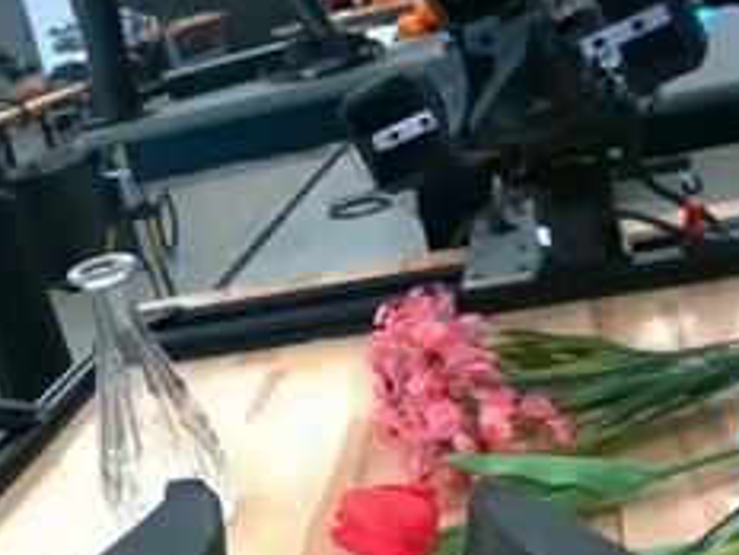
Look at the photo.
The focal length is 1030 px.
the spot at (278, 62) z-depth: 121 centimetres
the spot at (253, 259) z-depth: 415 centimetres
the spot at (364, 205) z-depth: 456 centimetres
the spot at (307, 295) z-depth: 83 centimetres
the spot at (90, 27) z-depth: 112 centimetres
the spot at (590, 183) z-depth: 72 centimetres
